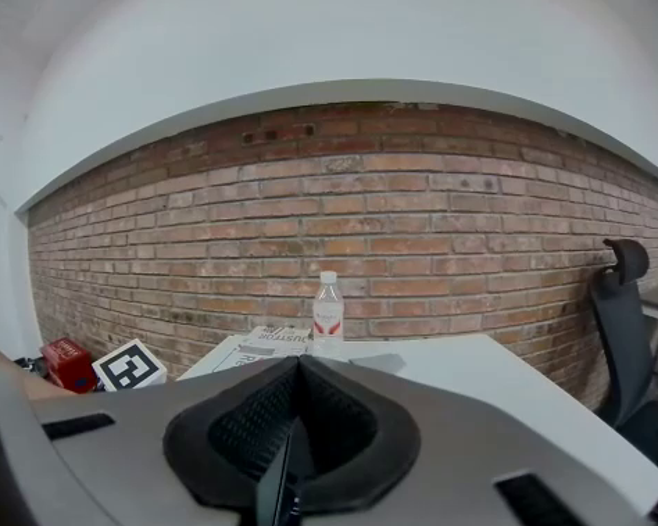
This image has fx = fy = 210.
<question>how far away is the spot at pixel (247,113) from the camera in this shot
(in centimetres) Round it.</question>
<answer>51 cm.</answer>
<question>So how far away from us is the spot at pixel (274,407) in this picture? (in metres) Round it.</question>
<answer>0.08 m.</answer>
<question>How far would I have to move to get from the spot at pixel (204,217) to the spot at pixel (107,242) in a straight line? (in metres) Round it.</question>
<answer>0.58 m.</answer>
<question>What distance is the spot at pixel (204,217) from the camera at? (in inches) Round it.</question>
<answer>24 in.</answer>
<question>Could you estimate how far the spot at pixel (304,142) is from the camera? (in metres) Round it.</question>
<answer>0.57 m.</answer>
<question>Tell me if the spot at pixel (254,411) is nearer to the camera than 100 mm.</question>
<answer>Yes.</answer>
